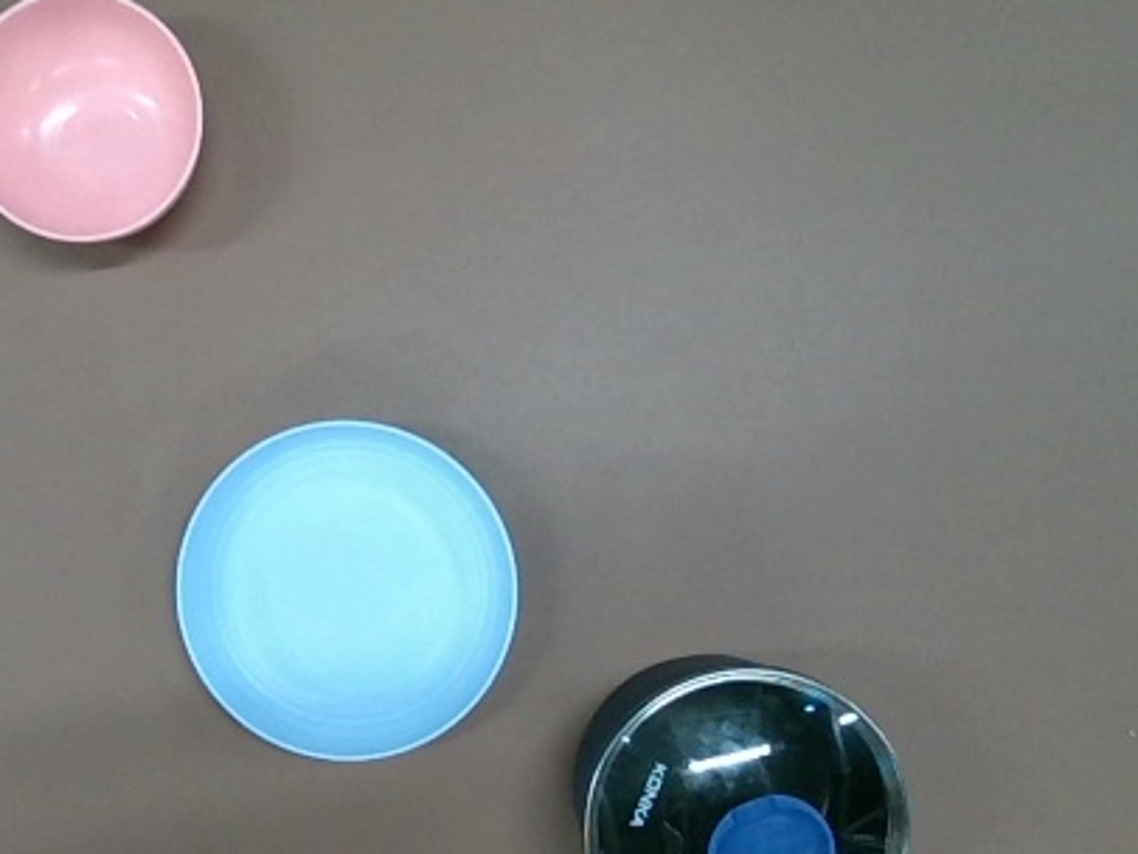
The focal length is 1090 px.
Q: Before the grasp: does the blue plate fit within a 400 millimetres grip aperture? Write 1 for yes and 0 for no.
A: 1
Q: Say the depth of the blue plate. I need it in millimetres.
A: 648 millimetres
